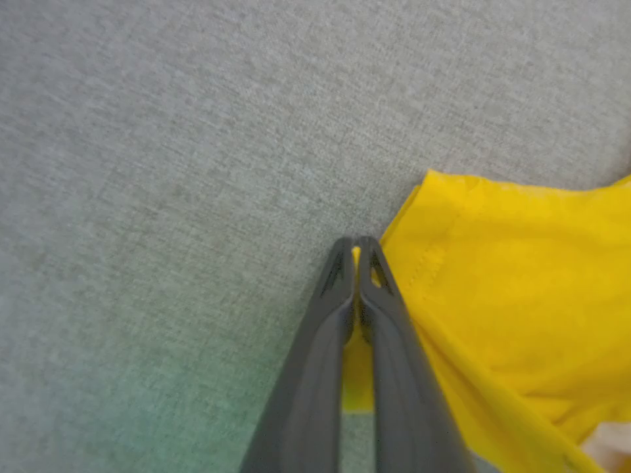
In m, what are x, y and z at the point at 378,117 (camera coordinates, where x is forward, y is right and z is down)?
(0.100, 0.020, -0.039)

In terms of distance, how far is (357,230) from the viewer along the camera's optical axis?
0.10 meters

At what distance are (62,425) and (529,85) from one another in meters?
0.18

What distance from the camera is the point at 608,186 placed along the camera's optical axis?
100mm

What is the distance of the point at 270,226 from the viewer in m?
0.10

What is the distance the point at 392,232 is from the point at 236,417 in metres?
0.07

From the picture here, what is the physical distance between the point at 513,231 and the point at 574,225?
22mm

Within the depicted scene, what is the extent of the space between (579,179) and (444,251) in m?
0.06

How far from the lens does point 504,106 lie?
0.333ft

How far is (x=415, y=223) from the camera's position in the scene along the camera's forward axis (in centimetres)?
9.7

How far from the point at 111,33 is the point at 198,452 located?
127 mm

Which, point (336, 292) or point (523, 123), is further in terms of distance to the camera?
point (523, 123)

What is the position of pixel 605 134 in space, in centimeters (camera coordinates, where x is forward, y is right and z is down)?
(10.3, 10.4, -3.7)

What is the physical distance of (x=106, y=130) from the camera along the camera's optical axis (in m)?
0.10

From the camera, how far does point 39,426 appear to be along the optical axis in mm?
97

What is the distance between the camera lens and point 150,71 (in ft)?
0.32

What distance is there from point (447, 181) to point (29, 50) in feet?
0.42

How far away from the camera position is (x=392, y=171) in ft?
0.33

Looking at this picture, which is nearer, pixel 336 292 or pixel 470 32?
pixel 336 292

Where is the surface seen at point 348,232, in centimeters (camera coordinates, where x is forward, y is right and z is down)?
(10.0, 1.1, -0.1)
